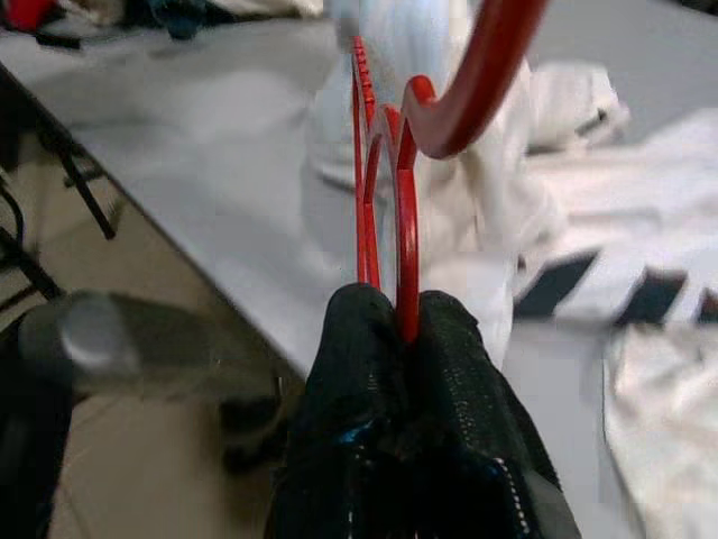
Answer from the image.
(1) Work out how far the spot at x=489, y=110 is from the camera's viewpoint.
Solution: 0.057 m
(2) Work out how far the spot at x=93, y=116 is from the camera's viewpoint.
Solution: 0.420 m
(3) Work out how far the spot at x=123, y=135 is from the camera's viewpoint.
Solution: 0.403 m
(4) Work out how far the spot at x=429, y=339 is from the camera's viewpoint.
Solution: 0.073 m
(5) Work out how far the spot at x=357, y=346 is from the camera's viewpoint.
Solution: 0.068 m
